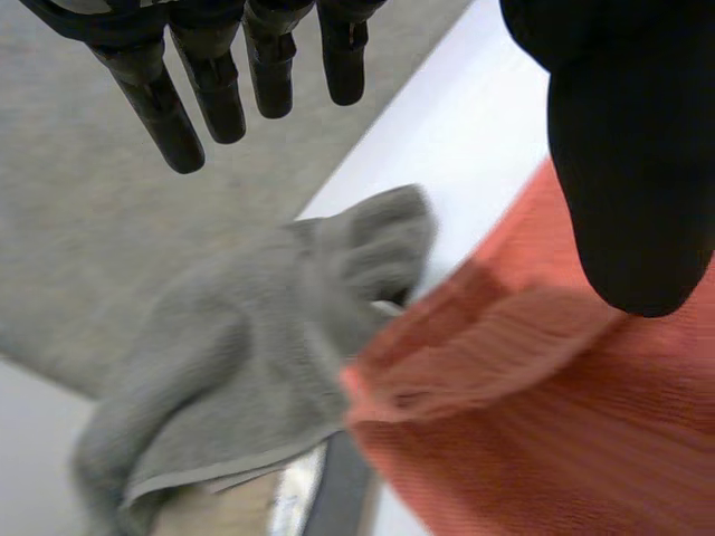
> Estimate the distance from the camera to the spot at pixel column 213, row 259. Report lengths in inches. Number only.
12.1
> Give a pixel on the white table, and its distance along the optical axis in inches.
column 492, row 124, 14.5 in
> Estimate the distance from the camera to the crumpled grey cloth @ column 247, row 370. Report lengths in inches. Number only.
11.5
